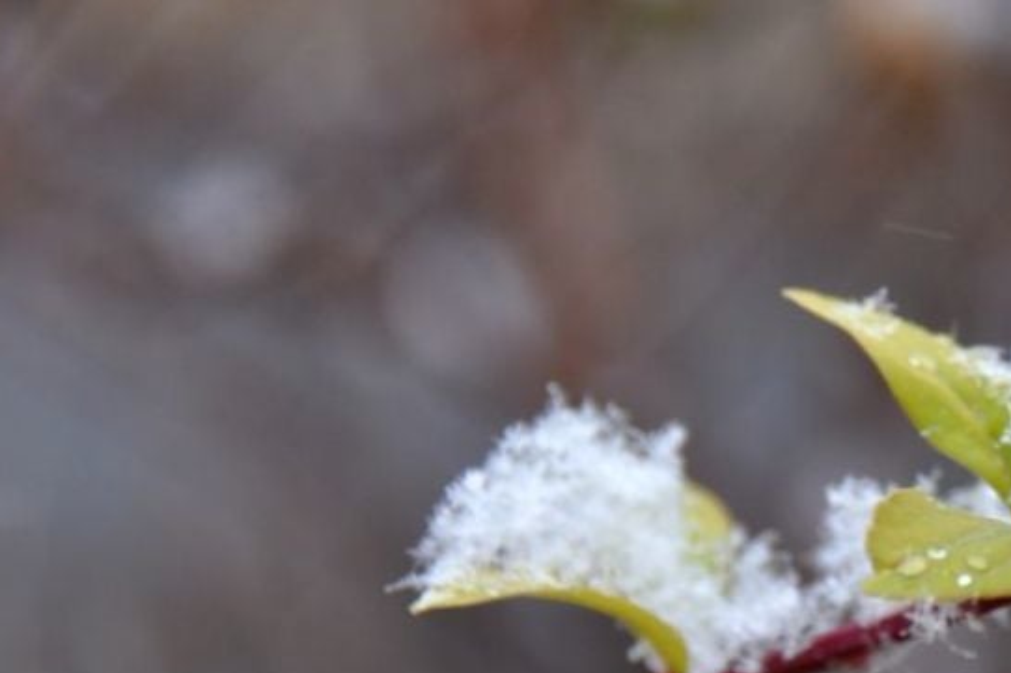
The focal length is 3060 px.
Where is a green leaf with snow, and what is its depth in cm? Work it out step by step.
Position in the image: (601, 599)
Opposite edges: (413, 610), (730, 558)
Span in pixels = √((730 - 413)² + (610 - 558)²) = 321 px
Physical span ≈ 1.8 cm
Distance from the camera = focal length · physical span / span in pixels = 3060 · 1.8 / 321 = 17.2 cm
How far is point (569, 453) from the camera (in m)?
0.184
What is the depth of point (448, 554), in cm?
17.5
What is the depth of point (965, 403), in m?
0.170
